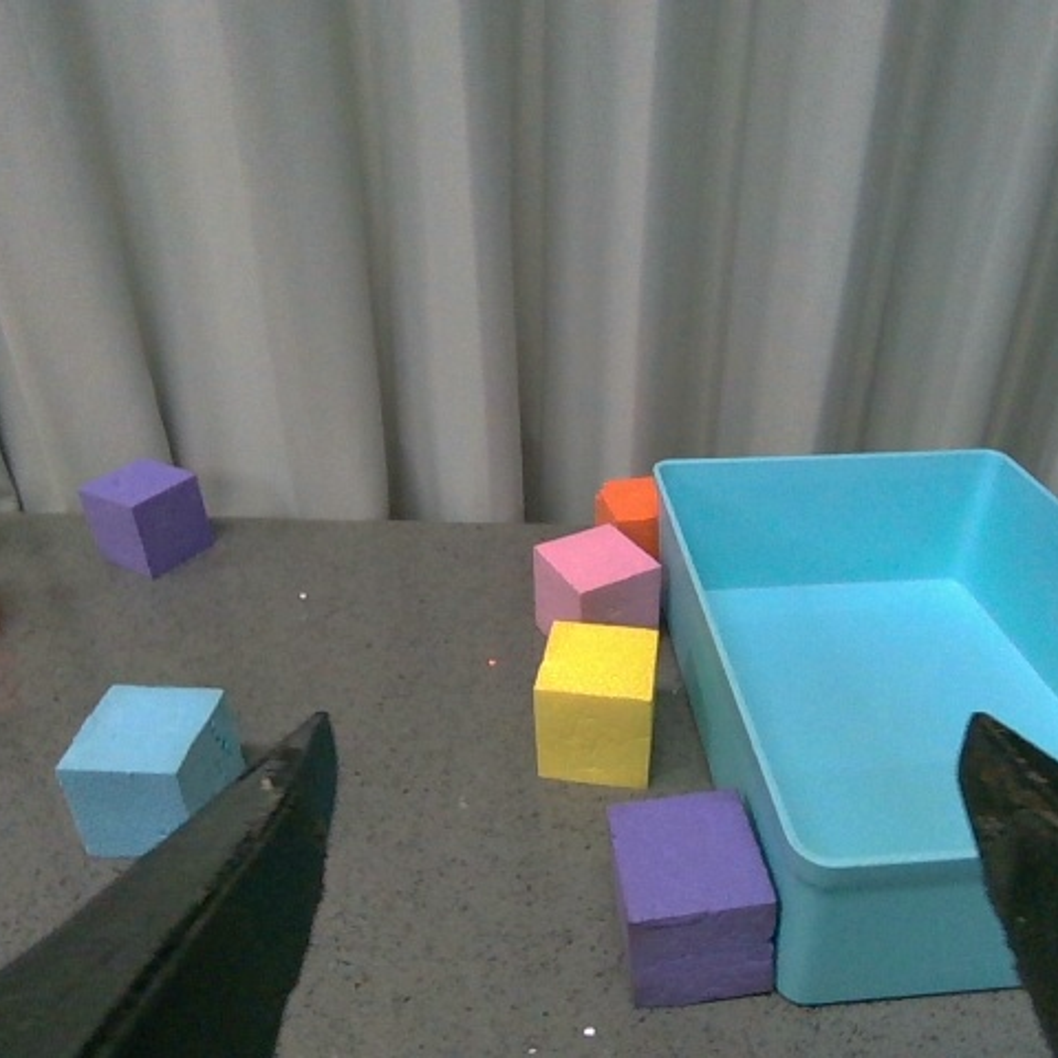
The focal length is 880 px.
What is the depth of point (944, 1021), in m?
0.355
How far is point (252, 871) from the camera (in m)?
0.076
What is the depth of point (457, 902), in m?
0.408
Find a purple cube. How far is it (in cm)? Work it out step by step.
Position in the image: (144, 508)
Edges: (95, 540), (200, 496)
Span in the image = √((200 - 95)² + (540 - 496)²) = 114 px
Real span ≈ 8.5 cm
Distance = focal length · real span / span in the image = 880 · 8.5 / 114 = 65.6 cm
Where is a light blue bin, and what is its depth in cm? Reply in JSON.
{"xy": [862, 600], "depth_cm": 61.2}
